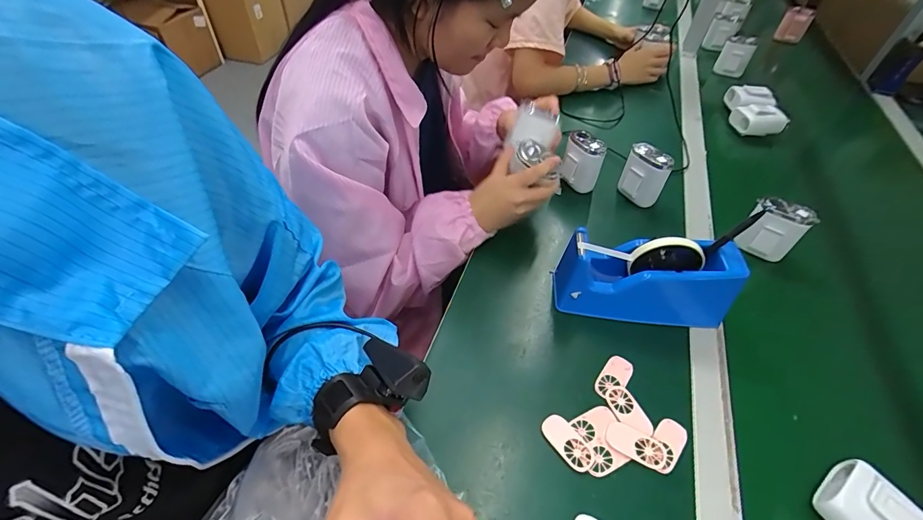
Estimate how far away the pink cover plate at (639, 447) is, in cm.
41.4
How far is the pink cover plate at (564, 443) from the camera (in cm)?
41.6
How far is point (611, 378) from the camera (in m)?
0.465
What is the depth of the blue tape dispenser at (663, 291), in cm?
50.4
